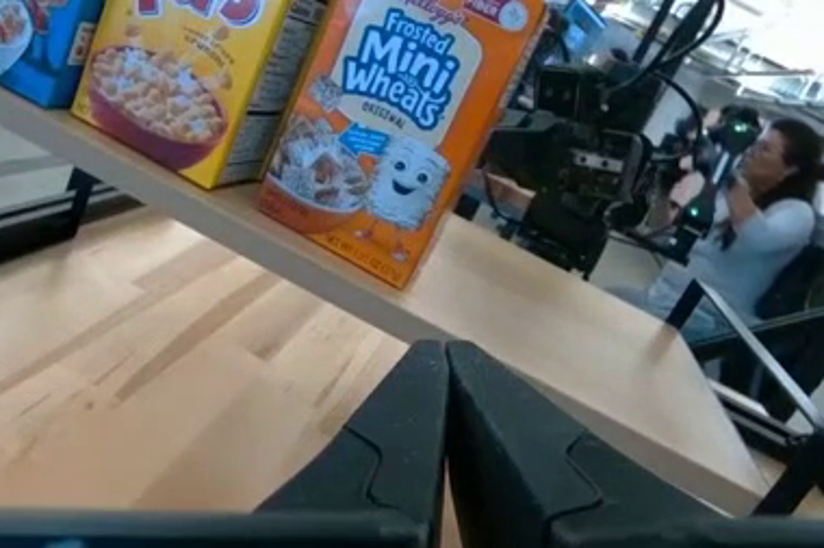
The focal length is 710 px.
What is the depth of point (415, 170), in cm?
26.8
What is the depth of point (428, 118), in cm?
26.2
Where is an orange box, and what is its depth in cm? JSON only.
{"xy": [423, 44], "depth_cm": 25.7}
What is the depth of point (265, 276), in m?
0.60
